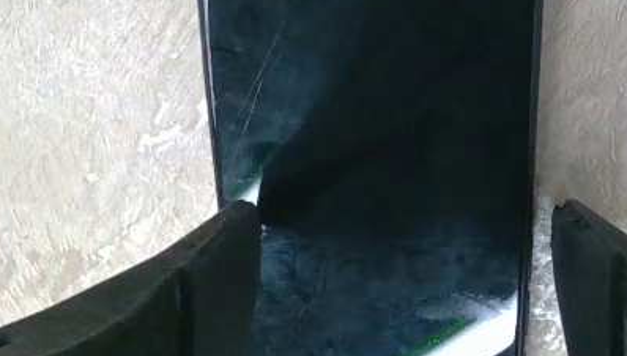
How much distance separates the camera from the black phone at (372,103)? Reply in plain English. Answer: The z-distance from the camera to the black phone at (372,103) is 5.6 in.
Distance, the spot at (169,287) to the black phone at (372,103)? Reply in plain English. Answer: A string stretched from the spot at (169,287) to the black phone at (372,103) would measure 2.4 in.
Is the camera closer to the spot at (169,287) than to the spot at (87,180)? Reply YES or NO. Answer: YES
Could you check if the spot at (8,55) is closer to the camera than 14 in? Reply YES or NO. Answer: YES
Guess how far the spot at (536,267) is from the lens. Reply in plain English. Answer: From the look of it, the spot at (536,267) is 6.1 in from the camera.
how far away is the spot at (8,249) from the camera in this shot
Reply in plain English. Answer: The camera is separated from the spot at (8,249) by 8.0 in.
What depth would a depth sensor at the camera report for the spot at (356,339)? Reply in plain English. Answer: Seen from the camera, the spot at (356,339) lies at a depth of 6.5 in.
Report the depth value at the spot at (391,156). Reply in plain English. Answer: The distance from the camera to the spot at (391,156) is 5.8 in.
